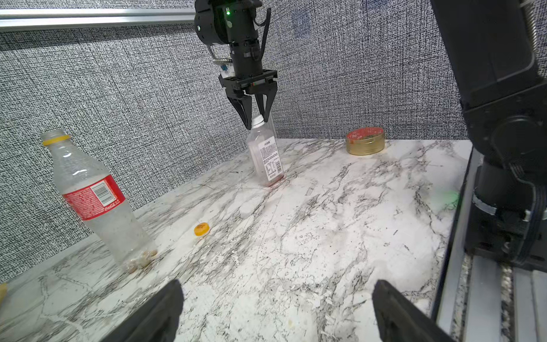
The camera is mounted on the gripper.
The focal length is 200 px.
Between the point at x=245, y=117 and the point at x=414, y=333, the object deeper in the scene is the point at x=245, y=117.
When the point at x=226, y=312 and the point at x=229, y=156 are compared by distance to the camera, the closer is the point at x=226, y=312.
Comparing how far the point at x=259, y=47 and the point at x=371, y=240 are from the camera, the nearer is the point at x=371, y=240.
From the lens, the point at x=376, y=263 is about 24.8 cm away.
